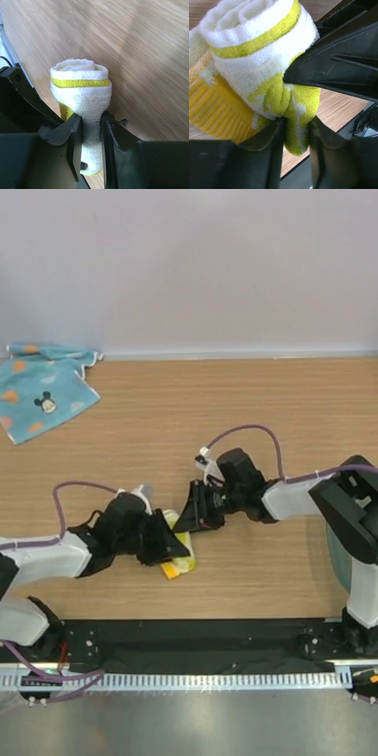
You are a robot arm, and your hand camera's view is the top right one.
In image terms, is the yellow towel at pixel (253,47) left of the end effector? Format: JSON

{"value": true}

